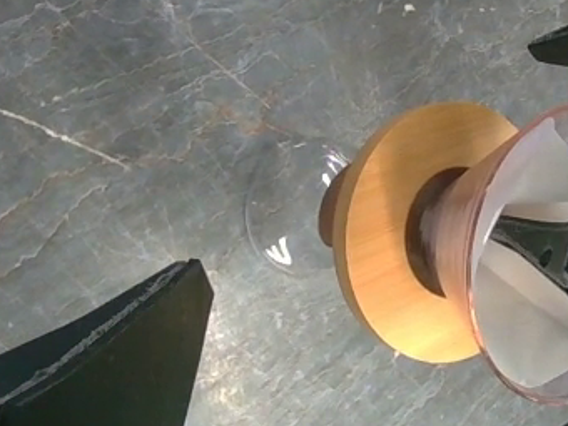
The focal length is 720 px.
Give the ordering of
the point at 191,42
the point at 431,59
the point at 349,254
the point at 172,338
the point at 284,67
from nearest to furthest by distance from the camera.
the point at 172,338 < the point at 349,254 < the point at 191,42 < the point at 284,67 < the point at 431,59

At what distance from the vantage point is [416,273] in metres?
0.315

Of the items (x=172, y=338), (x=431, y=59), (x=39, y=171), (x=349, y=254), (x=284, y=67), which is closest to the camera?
(x=172, y=338)

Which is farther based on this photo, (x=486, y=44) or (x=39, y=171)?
(x=486, y=44)

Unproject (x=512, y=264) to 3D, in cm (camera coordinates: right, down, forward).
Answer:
(8.2, 1.9, 25.1)

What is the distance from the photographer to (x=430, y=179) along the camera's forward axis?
313mm

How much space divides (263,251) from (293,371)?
0.263 feet

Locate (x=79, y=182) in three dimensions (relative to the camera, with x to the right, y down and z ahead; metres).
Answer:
(-0.104, -0.016, 0.396)

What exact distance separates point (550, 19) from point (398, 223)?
1.028ft

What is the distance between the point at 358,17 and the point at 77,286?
23.1cm

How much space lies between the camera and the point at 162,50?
0.407 meters

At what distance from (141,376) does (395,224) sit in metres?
0.204

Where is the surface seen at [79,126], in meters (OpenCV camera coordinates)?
(-0.103, -0.045, 0.393)

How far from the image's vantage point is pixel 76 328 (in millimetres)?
111

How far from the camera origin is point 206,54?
0.417 meters

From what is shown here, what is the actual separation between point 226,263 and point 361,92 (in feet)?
0.453

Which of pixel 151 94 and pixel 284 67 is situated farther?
pixel 284 67

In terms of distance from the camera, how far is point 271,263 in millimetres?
447

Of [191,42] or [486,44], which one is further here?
[486,44]

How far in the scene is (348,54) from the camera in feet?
1.498

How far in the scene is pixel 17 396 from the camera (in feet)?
0.282

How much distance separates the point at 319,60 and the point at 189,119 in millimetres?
91

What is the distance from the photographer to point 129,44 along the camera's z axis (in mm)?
399
